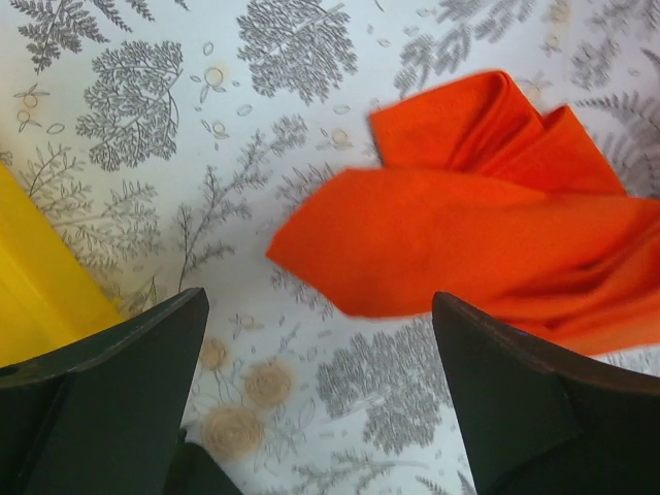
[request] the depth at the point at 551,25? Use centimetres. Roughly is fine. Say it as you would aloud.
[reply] Twenty-one centimetres
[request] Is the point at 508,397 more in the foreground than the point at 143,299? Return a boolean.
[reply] True
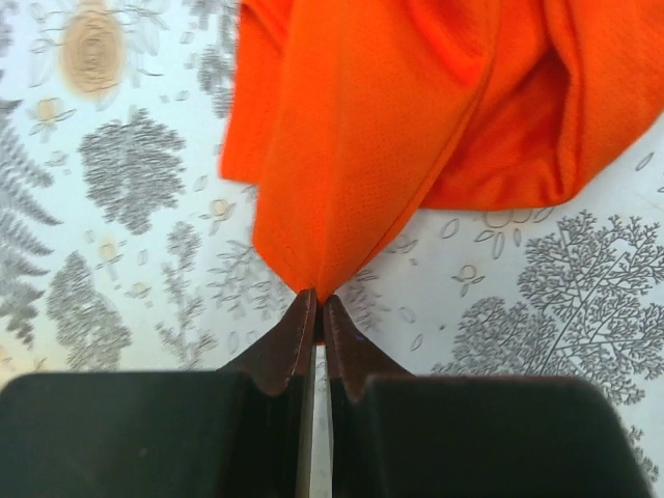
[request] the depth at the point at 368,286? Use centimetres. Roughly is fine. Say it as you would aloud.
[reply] Seventeen centimetres
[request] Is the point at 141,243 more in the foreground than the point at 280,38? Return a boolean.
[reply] False
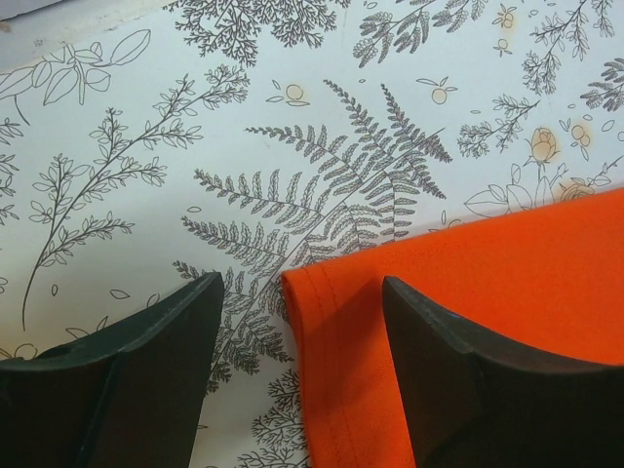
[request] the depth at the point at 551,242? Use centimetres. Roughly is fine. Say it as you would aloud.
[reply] Nineteen centimetres
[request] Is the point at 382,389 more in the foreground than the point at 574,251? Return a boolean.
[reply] True
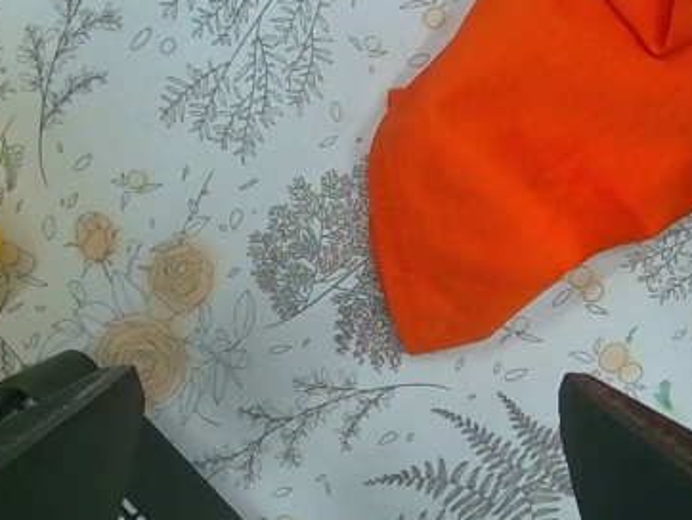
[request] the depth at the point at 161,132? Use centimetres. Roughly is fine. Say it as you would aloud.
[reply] Thirty-one centimetres
